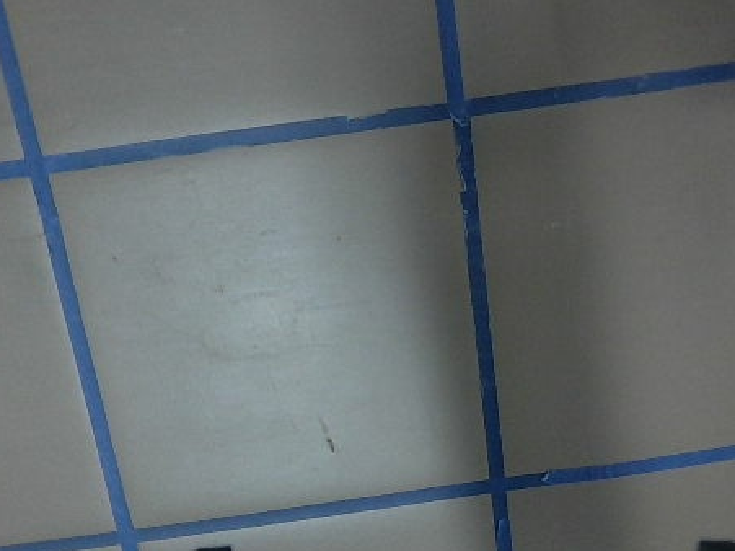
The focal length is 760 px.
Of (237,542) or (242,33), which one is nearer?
(242,33)

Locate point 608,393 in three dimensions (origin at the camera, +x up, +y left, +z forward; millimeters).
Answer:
(-75, -152, 469)

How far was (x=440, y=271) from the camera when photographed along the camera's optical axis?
1.478 ft

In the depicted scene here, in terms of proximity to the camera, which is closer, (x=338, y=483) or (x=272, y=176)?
(x=272, y=176)

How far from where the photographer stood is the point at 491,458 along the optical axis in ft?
1.575

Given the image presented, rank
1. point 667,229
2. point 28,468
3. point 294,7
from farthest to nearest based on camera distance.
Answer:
point 28,468 → point 667,229 → point 294,7

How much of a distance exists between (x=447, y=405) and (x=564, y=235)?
0.127 meters

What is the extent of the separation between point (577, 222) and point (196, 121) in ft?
0.745

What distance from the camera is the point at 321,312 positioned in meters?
0.457

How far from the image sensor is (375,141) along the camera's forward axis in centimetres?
43.2

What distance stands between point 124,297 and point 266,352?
89 mm

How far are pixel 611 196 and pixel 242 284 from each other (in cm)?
22.4

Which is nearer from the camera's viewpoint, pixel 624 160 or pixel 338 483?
pixel 624 160

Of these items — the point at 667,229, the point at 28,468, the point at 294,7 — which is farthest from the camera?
the point at 28,468

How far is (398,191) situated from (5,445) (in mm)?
290

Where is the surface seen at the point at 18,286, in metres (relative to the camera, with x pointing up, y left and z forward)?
(-0.006, 0.204, 0.453)

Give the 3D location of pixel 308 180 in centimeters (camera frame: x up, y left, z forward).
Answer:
(5.5, 3.4, 43.7)

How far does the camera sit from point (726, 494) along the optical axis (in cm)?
48.6

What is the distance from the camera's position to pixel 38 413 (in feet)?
1.550

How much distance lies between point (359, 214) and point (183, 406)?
16.2 cm

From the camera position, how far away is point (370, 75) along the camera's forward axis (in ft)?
1.389

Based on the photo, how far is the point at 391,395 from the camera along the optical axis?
469 millimetres

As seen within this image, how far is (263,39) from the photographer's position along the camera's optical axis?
0.419 m
